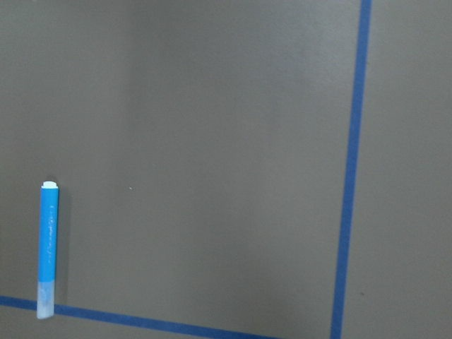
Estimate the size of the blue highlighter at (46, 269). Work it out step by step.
Actual size ≈ 14.0 cm
Opposite edges: (45, 318), (50, 182)
Size in pixels = √((50 − 45)² + (318 − 182)²) = 136 px
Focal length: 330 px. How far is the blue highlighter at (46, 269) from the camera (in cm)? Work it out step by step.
Depth = focal length × actual size ÷ size in pixels = 330 × 14.0 ÷ 136 = 34.0 cm
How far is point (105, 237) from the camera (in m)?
0.33
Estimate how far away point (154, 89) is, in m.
0.33
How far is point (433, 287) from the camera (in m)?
0.30
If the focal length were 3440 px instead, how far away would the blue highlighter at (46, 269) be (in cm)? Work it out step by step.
Depth = focal length × actual size ÷ size in pixels = 3440 × 14.0 ÷ 136 = 354.1 cm
